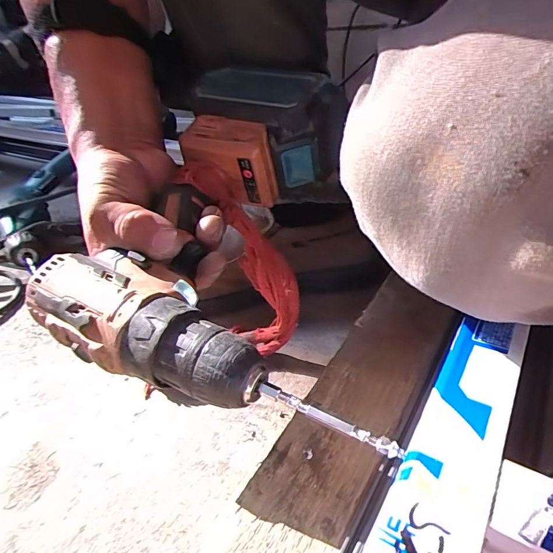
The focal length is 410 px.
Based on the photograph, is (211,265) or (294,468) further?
(211,265)

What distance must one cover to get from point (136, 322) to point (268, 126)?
0.537 ft

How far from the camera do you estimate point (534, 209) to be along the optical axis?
137 millimetres

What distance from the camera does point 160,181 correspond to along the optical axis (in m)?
0.293

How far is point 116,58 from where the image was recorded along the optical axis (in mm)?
303

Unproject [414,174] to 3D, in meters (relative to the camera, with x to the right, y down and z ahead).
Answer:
(0.053, -0.039, 0.158)

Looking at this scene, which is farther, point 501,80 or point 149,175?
point 149,175

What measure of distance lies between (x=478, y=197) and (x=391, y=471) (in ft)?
0.464

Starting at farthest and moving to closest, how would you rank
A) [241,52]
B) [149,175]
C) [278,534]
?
1. [241,52]
2. [149,175]
3. [278,534]

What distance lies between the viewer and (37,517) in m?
0.251

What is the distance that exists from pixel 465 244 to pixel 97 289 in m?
0.192

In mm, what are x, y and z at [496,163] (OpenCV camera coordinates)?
(74, -38, 139)

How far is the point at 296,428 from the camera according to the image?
24.0 cm

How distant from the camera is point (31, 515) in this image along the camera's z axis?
0.828 ft

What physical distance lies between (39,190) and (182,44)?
27.8 centimetres

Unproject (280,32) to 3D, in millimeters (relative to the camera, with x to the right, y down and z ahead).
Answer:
(3, -191, 325)

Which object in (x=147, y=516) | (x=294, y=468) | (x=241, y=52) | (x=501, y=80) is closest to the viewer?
(x=501, y=80)

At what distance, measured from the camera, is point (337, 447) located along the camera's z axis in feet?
0.749

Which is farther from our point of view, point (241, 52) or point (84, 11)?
point (241, 52)

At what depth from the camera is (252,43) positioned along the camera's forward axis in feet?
1.093

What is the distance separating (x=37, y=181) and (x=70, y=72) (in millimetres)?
268

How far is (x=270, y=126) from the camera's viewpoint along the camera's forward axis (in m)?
0.289

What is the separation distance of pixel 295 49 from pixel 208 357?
0.864ft
